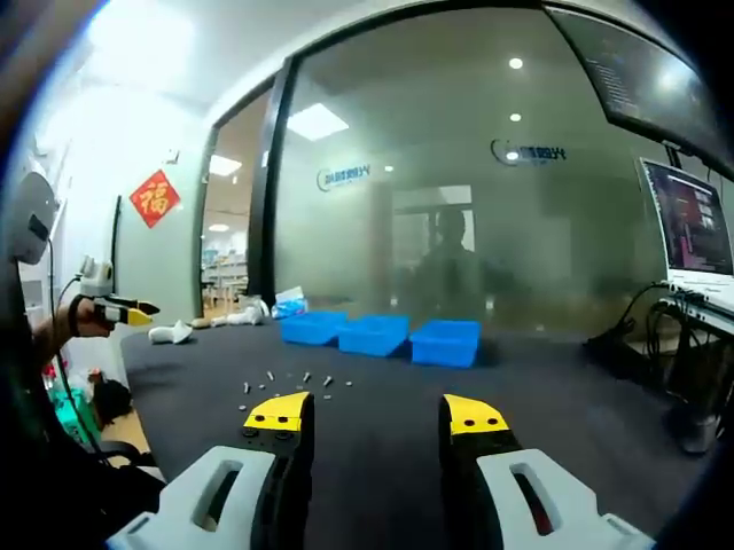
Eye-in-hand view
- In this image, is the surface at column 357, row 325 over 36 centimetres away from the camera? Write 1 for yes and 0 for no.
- 1
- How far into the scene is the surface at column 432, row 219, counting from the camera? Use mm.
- It's 696 millimetres away.
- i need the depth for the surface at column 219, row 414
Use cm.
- Approximately 21.9 centimetres.
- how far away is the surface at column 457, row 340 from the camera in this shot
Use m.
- The surface at column 457, row 340 sits about 0.397 metres away.
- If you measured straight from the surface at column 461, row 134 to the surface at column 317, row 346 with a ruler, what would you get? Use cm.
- Around 73.6 centimetres, point to point.
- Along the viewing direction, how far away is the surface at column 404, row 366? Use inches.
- Somewhere near 16.5 inches.
